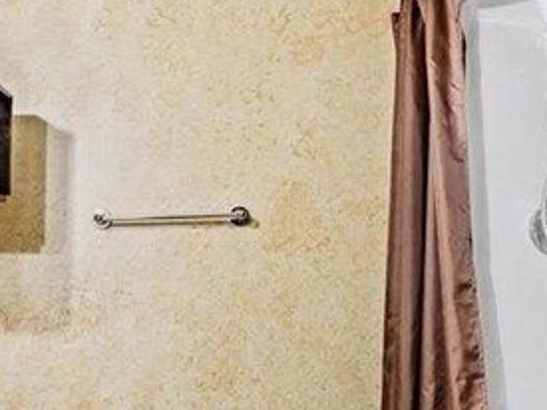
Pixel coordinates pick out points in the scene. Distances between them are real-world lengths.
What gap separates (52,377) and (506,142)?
1564 mm

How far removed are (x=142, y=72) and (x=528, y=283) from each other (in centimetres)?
134

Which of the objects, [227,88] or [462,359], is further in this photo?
[227,88]

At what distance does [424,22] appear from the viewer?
1876 mm

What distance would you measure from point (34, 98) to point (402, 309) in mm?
1310

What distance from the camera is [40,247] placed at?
79.7 inches

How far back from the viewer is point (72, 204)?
2.04 metres

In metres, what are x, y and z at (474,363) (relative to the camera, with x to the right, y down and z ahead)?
(0.49, 0.40, 1.64)

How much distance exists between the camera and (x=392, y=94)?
218cm

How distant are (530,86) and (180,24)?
3.54 feet

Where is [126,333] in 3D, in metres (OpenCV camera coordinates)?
(-0.47, 0.41, 2.02)

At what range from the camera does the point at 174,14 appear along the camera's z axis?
7.00ft

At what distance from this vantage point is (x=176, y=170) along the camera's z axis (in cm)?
209

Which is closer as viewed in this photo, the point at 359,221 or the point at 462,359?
the point at 462,359

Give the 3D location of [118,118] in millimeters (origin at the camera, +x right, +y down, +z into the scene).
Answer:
(-501, -272, 2086)

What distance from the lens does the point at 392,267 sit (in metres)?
1.96

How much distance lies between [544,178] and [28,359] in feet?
5.52

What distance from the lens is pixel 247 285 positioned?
81.7 inches

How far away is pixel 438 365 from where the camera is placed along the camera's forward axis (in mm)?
1713

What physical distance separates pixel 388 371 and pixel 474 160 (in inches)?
25.6

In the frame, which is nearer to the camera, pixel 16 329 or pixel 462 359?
pixel 462 359
